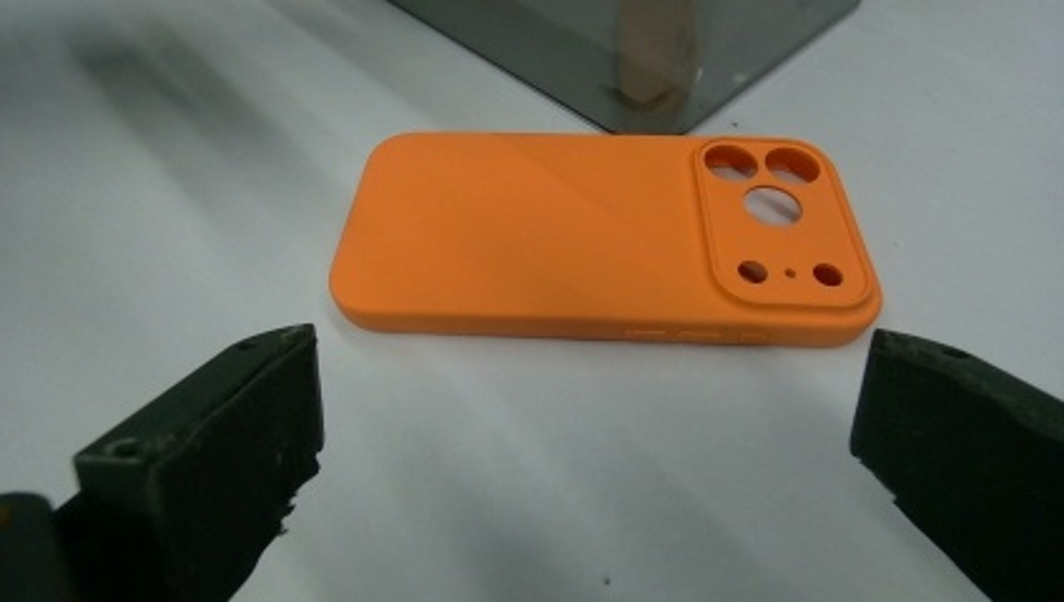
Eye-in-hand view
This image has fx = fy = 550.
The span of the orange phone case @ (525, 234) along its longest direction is 14.8 centimetres.
